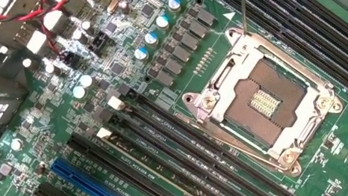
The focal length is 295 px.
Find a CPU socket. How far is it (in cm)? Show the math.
Pixel: (264, 101)
Edges: (216, 72), (311, 136)
Size in pixels = √((311 - 216)² + (136 - 72)²) = 115 px
True size ≈ 8.4 cm
Distance from the camera = focal length · true size / size in pixels = 295 · 8.4 / 115 = 21.5 cm
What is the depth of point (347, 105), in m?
0.219
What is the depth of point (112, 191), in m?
0.208
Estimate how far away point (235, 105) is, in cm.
21.1
